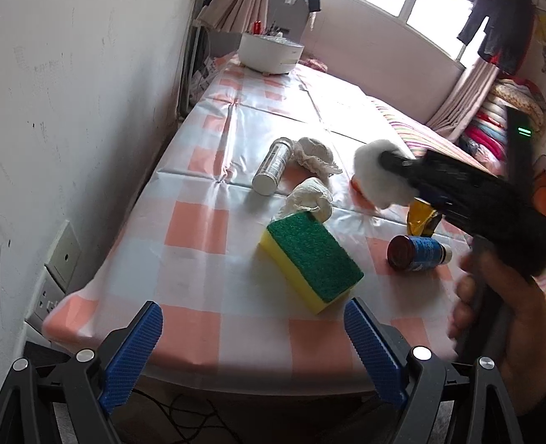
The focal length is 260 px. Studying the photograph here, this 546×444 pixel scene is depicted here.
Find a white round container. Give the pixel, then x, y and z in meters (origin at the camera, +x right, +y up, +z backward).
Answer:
(270, 52), at (0.001, 0.485, -0.621)

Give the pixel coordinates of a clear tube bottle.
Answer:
(272,167)

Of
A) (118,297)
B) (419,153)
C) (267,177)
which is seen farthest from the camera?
(419,153)

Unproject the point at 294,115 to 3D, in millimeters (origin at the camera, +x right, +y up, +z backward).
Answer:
(49, 223, -508)

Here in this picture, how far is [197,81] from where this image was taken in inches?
49.38

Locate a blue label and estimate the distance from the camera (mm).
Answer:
(418, 253), 260 mm

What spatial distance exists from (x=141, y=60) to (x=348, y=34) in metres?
1.932

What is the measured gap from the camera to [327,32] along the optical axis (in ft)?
5.402

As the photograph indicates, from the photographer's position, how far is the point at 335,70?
190.5 cm

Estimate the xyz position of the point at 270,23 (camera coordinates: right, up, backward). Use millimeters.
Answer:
(10, 1148, -1160)

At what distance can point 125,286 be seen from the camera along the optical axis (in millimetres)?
173

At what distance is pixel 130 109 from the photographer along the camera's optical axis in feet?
1.587

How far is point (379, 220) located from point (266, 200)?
0.166 m

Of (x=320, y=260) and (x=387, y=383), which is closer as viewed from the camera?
(x=387, y=383)

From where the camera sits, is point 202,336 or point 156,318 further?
point 202,336

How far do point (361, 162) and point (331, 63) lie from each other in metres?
2.122

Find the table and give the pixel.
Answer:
(190,266)

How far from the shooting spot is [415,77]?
1.895 metres

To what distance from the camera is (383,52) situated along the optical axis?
1.751 m

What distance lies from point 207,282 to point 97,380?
0.146 m

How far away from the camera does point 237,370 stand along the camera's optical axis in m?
0.163
